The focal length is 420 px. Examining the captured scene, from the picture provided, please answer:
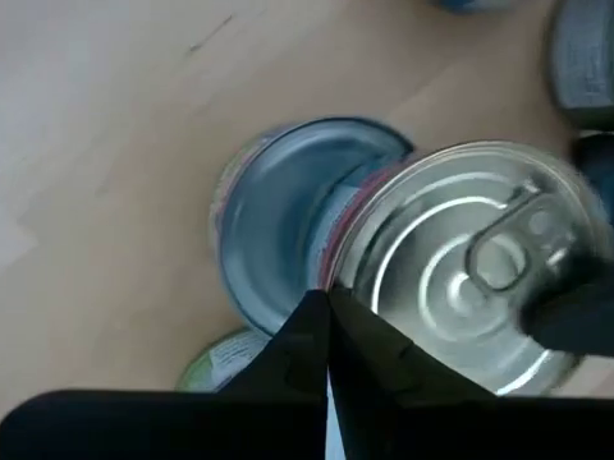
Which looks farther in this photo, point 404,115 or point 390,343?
point 404,115

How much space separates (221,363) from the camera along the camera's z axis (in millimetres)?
165

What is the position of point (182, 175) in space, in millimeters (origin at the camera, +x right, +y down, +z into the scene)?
(-46, -20, 149)

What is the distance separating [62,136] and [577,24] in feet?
0.71

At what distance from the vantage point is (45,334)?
14.6cm

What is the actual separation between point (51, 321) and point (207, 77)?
0.11 metres

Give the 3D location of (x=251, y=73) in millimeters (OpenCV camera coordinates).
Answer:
(-20, -56, 148)

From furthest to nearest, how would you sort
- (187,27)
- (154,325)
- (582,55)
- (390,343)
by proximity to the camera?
(582,55) → (154,325) → (187,27) → (390,343)

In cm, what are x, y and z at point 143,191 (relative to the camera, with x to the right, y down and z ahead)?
(-5.9, -1.4, 14.6)

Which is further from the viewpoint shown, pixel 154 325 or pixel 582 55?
pixel 582 55

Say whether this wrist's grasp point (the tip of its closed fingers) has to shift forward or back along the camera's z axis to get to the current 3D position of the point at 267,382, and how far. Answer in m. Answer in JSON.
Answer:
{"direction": "back", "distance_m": 0.051}

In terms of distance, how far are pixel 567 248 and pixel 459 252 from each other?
0.03m

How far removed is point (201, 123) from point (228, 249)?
0.05 meters

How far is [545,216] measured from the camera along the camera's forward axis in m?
0.12

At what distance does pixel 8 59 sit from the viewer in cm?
12.1

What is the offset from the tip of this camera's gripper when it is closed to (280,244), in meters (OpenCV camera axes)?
(-0.011, -0.015, 0.028)

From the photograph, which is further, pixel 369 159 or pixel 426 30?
pixel 426 30

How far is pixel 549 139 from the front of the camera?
20.6 centimetres

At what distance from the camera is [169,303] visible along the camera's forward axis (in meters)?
0.16

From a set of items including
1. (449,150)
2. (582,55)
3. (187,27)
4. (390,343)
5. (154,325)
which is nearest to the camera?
(390,343)

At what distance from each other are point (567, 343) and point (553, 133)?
12.4 cm

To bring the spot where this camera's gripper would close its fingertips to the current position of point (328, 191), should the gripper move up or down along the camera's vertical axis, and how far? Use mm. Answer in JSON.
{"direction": "up", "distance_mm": 33}

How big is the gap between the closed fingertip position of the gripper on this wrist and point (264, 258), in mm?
33

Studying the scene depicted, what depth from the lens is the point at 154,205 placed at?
0.15 m

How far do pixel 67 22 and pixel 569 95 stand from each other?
207mm

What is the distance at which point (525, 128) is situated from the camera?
0.653ft

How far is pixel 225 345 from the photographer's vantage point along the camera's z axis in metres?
0.17
